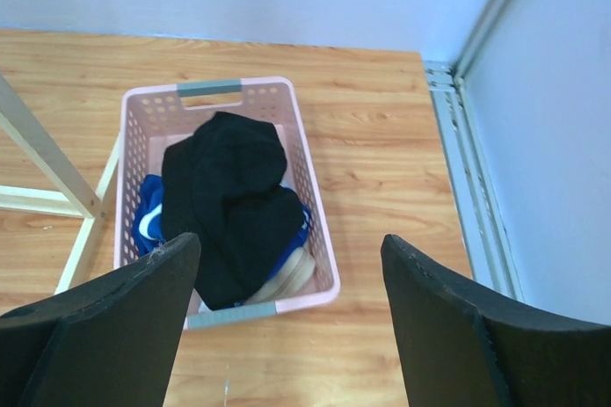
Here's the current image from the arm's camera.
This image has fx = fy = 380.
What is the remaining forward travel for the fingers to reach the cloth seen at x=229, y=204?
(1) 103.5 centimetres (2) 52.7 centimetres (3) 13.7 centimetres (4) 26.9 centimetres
(3) 13.7 centimetres

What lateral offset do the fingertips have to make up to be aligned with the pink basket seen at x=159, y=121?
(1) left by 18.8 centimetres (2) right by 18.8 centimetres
(1) left by 18.8 centimetres

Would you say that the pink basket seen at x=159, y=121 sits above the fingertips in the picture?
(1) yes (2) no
(1) yes

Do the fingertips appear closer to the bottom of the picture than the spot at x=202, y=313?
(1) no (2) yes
(1) no

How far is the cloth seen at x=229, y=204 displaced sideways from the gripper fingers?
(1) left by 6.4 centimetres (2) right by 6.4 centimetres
(1) left by 6.4 centimetres

